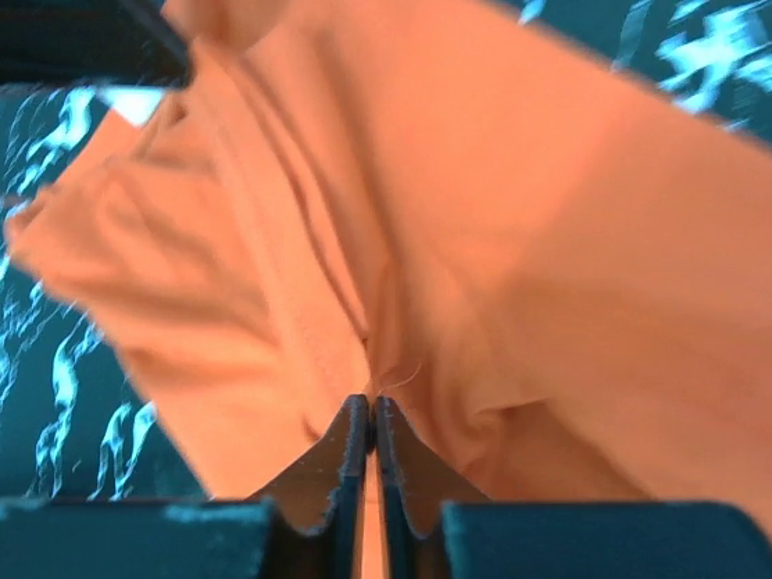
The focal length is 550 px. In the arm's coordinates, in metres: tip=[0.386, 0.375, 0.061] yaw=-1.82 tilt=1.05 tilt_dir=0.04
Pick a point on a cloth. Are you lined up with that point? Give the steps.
Cloth: pixel (406, 200)
Going straight down, the gripper lands at: (418, 407)
Gap right in the picture ≈ -0.003 m
Gap up in the picture ≈ 0.073 m
Picture right, in the arm's axes = (cos(yaw), sin(yaw)) = (cos(-1.82), sin(-1.82)) = (-0.247, -0.969)
Picture up, in the arm's axes = (-sin(yaw), cos(yaw)) = (0.969, -0.247)
Move = gap right · picture right + gap up · picture up = -0.003 · (-0.247, -0.969) + 0.073 · (0.969, -0.247) = (0.071, -0.015) m
Goal = tip + move = (0.386, 0.375) + (0.071, -0.015) = (0.457, 0.360) m
Distance to move = √(0.071² + (-0.015)²) = 0.073 m
Lined up (within 0.02 m)? 0.073 ≥ 0.02, so no
